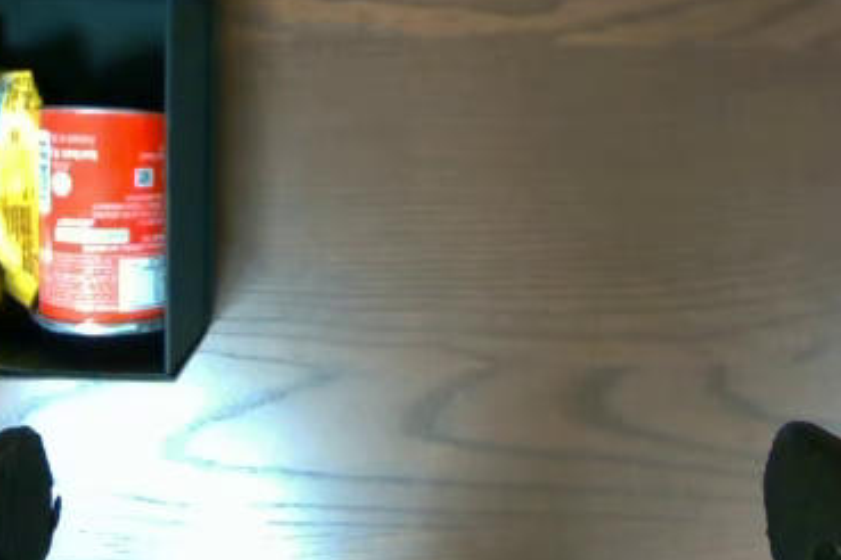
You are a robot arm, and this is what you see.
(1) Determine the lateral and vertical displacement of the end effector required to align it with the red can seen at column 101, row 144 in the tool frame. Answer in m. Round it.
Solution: left 0.13 meters, down 0.04 meters
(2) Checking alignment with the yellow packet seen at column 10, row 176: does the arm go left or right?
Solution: left
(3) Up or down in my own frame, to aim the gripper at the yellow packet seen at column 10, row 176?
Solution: down
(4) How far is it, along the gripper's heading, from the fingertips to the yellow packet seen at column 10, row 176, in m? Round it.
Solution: 0.25 meters
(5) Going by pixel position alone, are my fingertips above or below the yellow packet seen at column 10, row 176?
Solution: below
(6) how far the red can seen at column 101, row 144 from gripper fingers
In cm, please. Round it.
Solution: 27 centimeters
